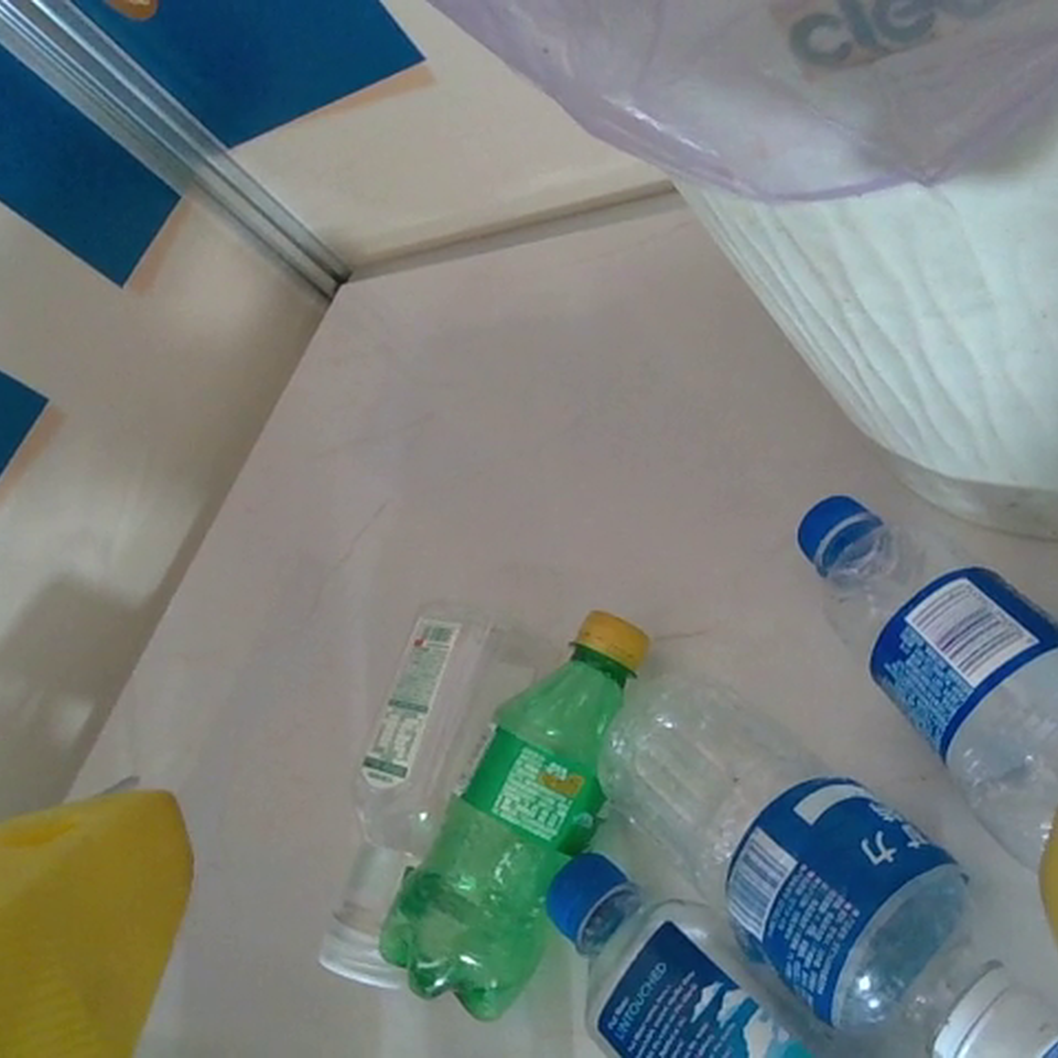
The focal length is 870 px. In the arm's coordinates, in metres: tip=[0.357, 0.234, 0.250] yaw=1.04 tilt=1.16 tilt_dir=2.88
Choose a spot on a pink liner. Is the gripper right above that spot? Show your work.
Pink liner: pixel (785, 89)
Where the gripper would land: (987, 1012)
Offset right in the image ≈ 0.033 m (as if seen from straight overhead; perspective puts the point's pixel left of the landing spot)
Offset up in the image ≈ 0.137 m
Image right, in the arm's axes = (cos(yaw), sin(yaw)) = (cos(1.04), sin(1.04)) = (0.506, 0.862)
Image up, in the arm's axes = (-sin(yaw), cos(yaw)) = (-0.862, 0.506)
Move = offset right × image right + offset up × image up = 0.033 × (0.506, 0.862) + 0.137 × (-0.862, 0.506) = (-0.101, 0.098) m
New position = tip + move = (0.357, 0.234) + (-0.101, 0.098) = (0.256, 0.332) m
Distance to move = √((-0.101)² + 0.098²) = 0.141 m
Lined up (within 0.02 m)? 0.141 ≥ 0.02, so no
